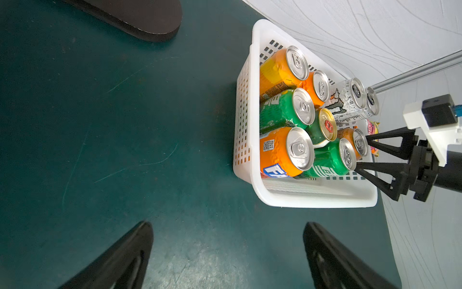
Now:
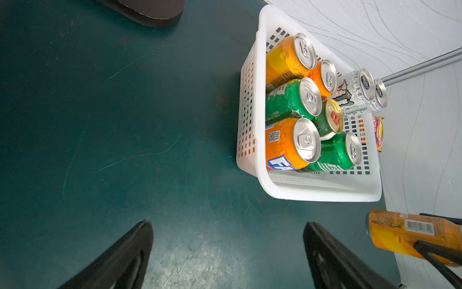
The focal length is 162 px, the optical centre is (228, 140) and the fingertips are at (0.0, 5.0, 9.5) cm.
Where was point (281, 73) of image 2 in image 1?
[275, 84]
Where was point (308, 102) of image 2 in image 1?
[301, 112]
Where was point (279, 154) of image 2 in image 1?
[274, 162]
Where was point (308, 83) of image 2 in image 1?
[300, 93]
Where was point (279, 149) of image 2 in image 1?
[273, 157]
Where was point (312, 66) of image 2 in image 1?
[305, 77]
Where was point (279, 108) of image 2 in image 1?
[273, 117]
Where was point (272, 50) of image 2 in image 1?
[267, 61]
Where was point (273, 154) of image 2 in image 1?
[268, 162]
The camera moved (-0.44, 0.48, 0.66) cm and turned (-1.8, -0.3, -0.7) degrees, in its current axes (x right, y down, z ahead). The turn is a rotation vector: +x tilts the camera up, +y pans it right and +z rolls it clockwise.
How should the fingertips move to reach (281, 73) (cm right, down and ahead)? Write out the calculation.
In image 1: (275, 84)
Lens distortion: small
Corrected for the turn = (275, 84) rotated by (1.8, 0.3, 0.7) degrees = (277, 79)
Disparity in y = 79 - 73 = 6 px, too small to triangulate
Estimated depth ≈ 24.4 cm
Right of the camera ≈ 8.0 cm
Down from the camera ≈ -9.3 cm
Offset = (right, down, depth) - fingertips = (8.0, -9.3, 24.4) - (0.0, 5.0, 9.5) = (8.0, -14.3, 14.9) cm
Between the fingers? no
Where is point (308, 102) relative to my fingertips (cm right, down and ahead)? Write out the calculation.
In image 1: (301, 112)
Lens distortion: small
Corrected for the turn = (301, 112) rotated by (1.8, 0.3, 0.7) degrees = (303, 108)
Disparity in y = 108 - 102 = 6 px, too small to triangulate
Estimated depth ≈ 22.2 cm
Right of the camera ≈ 10.9 cm
Down from the camera ≈ -4.8 cm
Offset = (right, down, depth) - fingertips = (10.9, -4.8, 22.2) - (0.0, 5.0, 9.5) = (10.9, -9.8, 12.7) cm
Between the fingers? no
